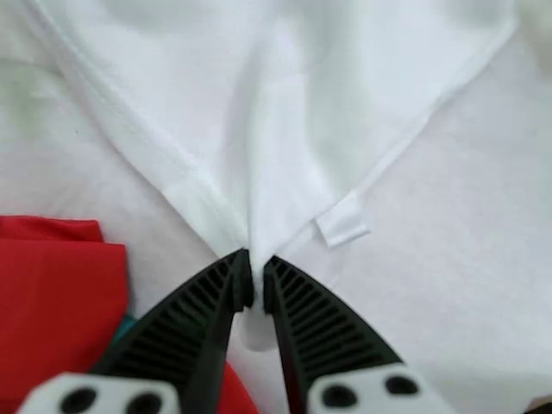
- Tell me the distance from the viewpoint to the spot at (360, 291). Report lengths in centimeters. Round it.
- 17 cm
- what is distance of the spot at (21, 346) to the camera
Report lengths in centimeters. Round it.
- 15 cm
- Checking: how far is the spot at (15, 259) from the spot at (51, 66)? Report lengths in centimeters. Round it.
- 8 cm
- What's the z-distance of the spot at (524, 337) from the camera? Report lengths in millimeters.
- 167 mm
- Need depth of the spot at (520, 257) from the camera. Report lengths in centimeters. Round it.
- 16 cm
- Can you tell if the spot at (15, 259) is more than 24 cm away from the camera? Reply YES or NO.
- NO
